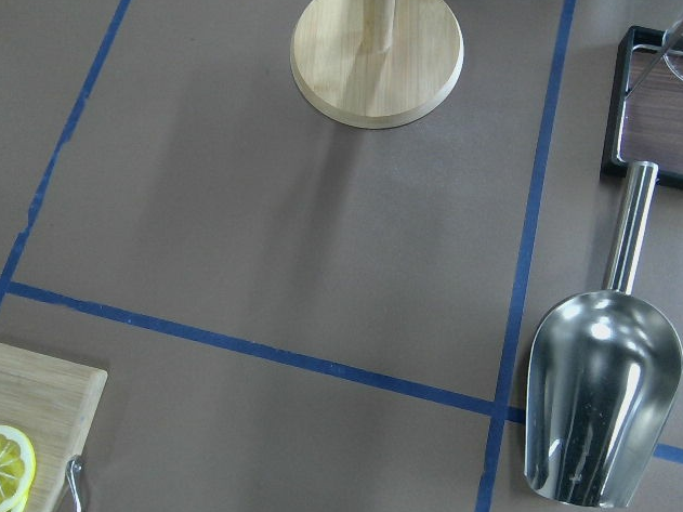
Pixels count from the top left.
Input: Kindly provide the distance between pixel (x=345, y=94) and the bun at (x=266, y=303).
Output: Bun not visible.
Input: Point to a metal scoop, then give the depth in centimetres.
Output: (x=601, y=410), 33.8 cm
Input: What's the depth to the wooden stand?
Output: 43.2 cm.
